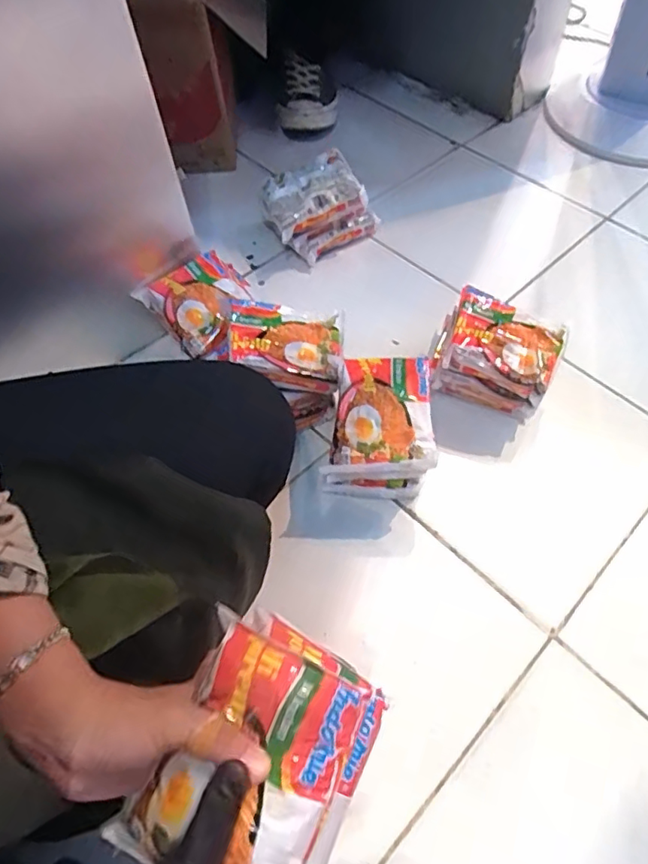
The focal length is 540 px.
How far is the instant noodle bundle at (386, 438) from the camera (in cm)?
57.5
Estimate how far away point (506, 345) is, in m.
0.577
